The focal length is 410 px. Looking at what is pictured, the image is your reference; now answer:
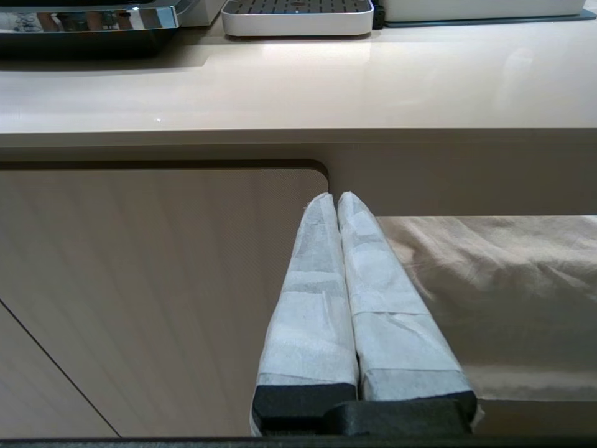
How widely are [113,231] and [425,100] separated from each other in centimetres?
33.3

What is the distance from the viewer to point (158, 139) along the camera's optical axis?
0.345m

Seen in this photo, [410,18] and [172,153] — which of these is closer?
[172,153]

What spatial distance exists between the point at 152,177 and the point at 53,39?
9.04 inches

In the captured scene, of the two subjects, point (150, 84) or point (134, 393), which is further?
point (134, 393)

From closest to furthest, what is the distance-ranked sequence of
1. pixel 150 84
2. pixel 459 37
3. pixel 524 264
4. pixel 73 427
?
pixel 150 84 < pixel 459 37 < pixel 524 264 < pixel 73 427

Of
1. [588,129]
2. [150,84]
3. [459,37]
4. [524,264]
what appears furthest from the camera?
[524,264]

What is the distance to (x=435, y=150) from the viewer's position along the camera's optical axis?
13.82 inches

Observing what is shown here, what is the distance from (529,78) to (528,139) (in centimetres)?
11.0

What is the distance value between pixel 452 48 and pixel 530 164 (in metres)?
0.196

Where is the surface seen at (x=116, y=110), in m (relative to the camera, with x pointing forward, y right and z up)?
(0.371, -0.167, 0.104)

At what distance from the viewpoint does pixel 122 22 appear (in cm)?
41.4

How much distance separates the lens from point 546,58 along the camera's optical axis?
17.56 inches

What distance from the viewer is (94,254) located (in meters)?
0.437

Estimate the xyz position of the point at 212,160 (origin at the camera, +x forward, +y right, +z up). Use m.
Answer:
(0.361, -0.076, 0.056)

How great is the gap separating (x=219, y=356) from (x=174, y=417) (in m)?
0.256

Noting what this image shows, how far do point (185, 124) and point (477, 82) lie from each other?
0.288 meters

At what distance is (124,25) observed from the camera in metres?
0.416

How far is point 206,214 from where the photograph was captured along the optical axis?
0.393m

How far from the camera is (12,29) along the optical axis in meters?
0.419

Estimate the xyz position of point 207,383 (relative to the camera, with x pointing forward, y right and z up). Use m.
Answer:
(0.641, -0.146, -0.256)

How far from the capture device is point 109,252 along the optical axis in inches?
17.09
